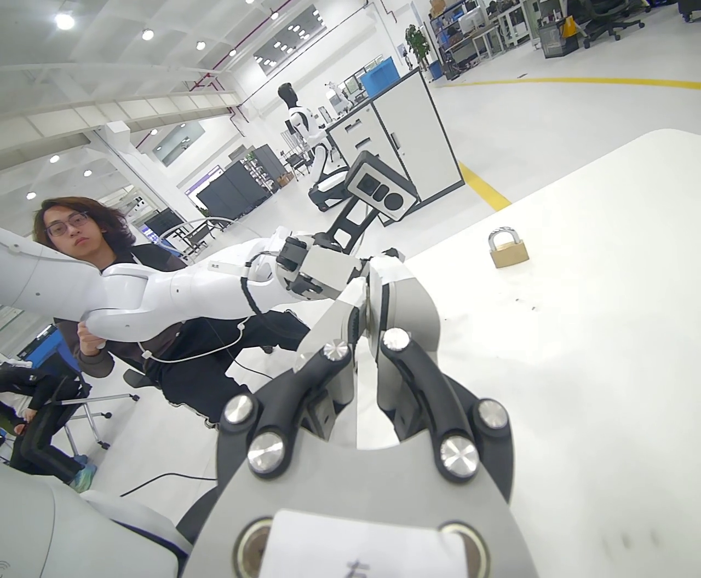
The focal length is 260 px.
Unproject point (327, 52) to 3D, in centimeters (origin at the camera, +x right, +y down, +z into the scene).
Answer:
(-49.4, -458.6, 526.0)

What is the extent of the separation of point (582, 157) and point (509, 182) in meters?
0.420

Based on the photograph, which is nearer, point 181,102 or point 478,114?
point 478,114

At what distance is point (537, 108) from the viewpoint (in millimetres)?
2382

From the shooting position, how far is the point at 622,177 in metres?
0.351

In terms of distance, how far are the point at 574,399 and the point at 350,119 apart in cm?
208.1

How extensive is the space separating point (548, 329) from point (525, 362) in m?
0.046

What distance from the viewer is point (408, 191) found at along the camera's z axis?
243mm

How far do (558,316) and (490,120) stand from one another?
10.918 ft

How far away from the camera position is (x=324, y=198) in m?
3.369

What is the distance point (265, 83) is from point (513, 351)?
272.69 inches

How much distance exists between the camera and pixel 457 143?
2852mm

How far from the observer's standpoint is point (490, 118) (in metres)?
2.834

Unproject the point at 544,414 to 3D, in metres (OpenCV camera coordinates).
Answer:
(0.172, 0.126, 0.223)

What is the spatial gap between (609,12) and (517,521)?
184.48 inches

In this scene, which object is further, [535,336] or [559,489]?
[535,336]

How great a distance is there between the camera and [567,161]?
62.94 inches

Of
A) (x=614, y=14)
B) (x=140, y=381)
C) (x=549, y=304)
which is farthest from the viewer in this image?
(x=614, y=14)

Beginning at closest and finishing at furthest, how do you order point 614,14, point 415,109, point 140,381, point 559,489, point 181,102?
point 559,489, point 140,381, point 415,109, point 614,14, point 181,102

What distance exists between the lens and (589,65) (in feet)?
7.897

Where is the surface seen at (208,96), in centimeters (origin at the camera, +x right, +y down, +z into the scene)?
(-314.4, -388.6, 552.0)

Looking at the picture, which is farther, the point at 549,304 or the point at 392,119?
the point at 392,119

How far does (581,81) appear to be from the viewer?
7.378 feet
